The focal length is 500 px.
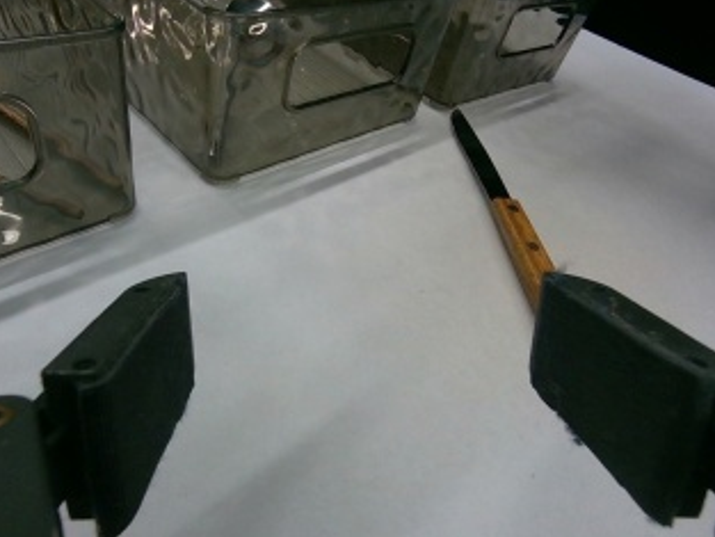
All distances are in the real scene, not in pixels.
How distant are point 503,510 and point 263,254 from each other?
12.4 centimetres

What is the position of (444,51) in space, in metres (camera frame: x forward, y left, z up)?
(0.306, -0.052, 0.133)

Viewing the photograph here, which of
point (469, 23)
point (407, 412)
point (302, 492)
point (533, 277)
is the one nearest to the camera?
point (302, 492)

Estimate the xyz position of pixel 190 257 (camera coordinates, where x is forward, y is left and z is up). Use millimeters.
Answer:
(192, 66, 4)

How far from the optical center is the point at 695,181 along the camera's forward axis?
1.116 feet

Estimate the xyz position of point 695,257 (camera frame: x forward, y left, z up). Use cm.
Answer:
(27.5, -17.9, 0.6)

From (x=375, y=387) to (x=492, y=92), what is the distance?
261 mm

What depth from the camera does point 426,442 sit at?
0.161m

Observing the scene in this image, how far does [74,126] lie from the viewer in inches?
6.15

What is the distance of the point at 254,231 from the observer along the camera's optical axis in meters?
0.210

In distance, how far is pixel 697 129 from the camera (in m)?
0.407

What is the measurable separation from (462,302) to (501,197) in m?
0.079

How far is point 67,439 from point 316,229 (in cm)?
16.4

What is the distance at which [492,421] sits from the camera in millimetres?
172

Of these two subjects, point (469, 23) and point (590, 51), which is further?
point (590, 51)

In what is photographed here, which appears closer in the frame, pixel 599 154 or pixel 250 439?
pixel 250 439

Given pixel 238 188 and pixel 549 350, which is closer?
pixel 549 350

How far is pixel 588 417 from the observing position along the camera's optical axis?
0.283 ft

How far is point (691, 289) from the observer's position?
25.3cm

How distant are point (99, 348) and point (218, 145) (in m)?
0.159

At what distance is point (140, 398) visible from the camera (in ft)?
0.231

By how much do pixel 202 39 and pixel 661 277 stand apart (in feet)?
0.781

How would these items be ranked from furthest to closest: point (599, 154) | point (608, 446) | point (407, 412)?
point (599, 154)
point (407, 412)
point (608, 446)
